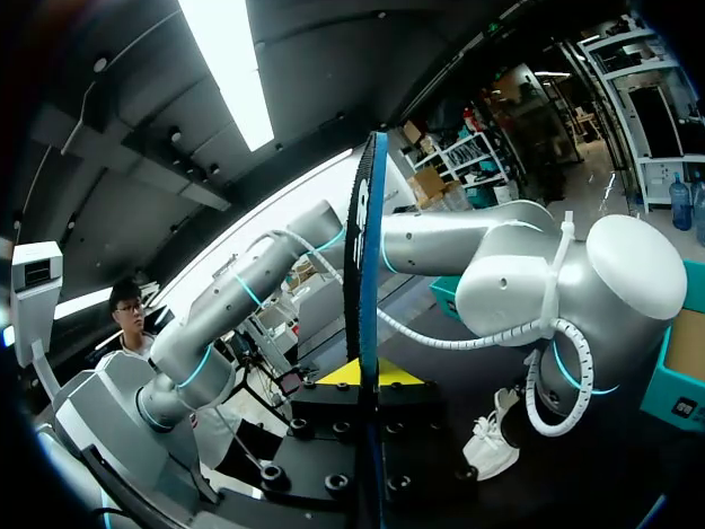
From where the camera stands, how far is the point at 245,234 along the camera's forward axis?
4.580 m

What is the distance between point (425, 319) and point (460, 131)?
327.2cm

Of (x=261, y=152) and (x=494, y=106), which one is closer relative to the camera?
(x=494, y=106)

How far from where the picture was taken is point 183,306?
4.392 metres

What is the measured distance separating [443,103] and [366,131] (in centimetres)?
245.3

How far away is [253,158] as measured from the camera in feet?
13.356

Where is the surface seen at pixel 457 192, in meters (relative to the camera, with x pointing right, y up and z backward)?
(1.351, 0.956, -2.778)

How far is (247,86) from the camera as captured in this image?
1.171m

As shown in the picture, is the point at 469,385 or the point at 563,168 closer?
the point at 469,385

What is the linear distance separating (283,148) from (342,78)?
79.26 inches

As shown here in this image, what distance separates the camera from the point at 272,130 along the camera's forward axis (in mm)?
2017

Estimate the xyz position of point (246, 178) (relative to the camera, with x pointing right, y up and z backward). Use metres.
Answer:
(-2.263, 1.811, -4.438)

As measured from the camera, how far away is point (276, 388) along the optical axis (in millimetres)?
2089

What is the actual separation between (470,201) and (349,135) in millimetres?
2947

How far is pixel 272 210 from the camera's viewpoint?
182.16 inches

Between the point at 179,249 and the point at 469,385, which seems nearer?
the point at 469,385

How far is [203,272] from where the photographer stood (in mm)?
4483
